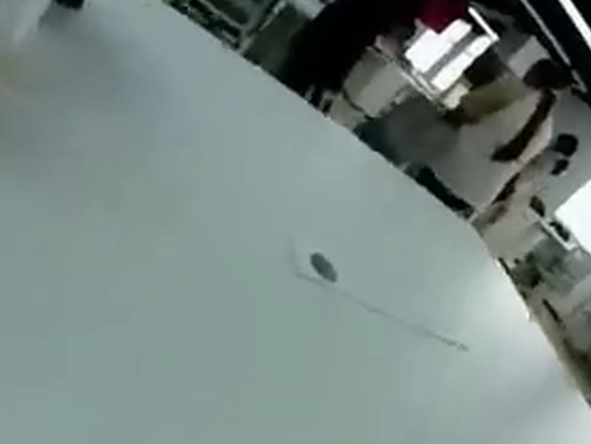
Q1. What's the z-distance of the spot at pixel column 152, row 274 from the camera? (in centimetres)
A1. 31.6 cm

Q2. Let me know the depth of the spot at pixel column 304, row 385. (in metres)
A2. 0.326 m

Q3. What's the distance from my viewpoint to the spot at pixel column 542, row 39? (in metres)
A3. 5.469 m

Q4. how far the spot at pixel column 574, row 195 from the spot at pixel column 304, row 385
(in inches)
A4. 235.0 in

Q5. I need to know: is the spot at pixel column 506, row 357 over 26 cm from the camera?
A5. yes

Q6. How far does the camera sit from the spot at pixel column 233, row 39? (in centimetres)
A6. 279.7 cm

